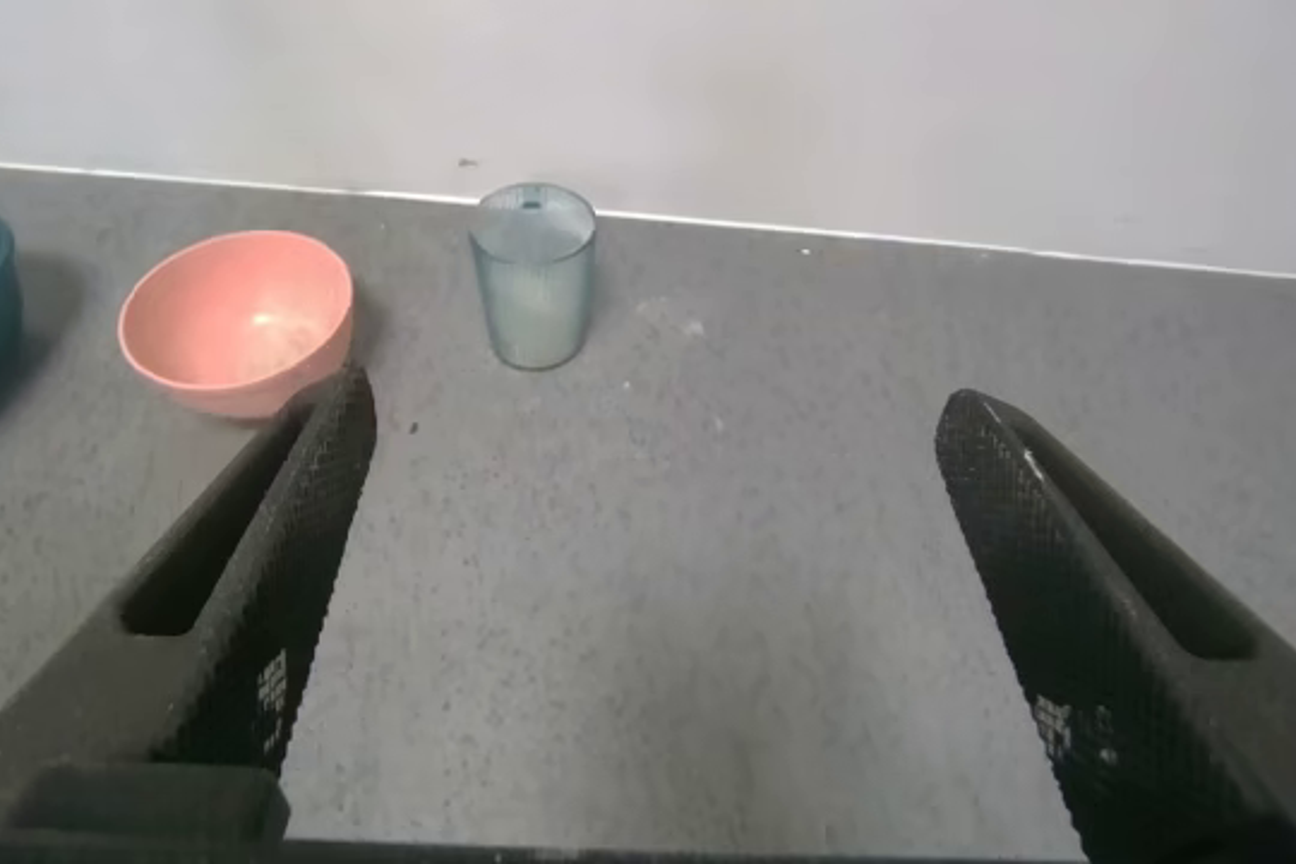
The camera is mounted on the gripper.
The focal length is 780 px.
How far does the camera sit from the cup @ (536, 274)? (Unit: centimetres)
The range from the camera to the cup @ (536, 274) is 49.2 cm.
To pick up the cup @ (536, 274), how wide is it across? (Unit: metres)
From the image, the width of the cup @ (536, 274) is estimated at 0.072 m.
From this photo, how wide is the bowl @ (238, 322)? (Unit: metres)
The bowl @ (238, 322) is approximately 0.148 m in width.
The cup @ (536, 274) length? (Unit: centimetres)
The real-world length of the cup @ (536, 274) comes to approximately 13.0 cm.
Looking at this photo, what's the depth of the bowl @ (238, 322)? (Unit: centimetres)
From the lens, the bowl @ (238, 322) is about 56.4 cm away.
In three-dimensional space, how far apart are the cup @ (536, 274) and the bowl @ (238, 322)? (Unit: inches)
The cup @ (536, 274) and the bowl @ (238, 322) sit about 9.2 in from each other.
